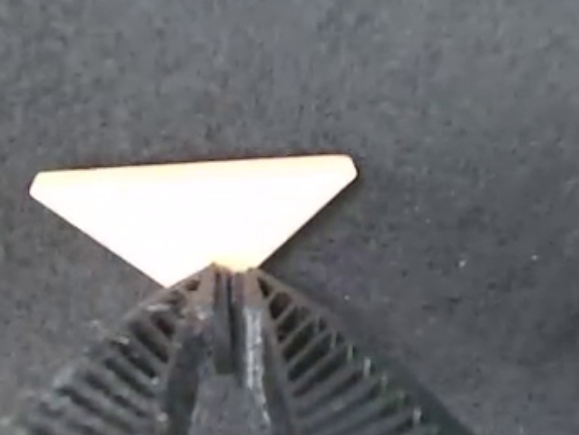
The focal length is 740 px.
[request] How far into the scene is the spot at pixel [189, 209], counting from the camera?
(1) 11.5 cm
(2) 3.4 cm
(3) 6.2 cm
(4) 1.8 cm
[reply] (1)
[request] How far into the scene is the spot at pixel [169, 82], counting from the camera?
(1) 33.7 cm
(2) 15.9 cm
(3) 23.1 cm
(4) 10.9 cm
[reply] (4)
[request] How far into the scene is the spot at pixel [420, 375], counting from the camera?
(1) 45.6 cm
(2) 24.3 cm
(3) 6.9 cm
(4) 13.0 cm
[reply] (4)
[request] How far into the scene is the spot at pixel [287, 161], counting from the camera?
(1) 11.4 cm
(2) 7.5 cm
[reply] (1)
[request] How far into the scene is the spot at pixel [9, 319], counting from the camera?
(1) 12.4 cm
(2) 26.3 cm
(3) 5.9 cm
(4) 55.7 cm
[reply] (1)
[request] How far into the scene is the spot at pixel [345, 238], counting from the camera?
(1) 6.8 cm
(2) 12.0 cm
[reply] (2)
